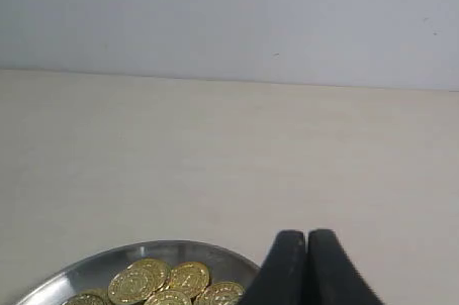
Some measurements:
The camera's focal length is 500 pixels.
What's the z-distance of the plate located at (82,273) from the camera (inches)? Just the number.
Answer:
14.9
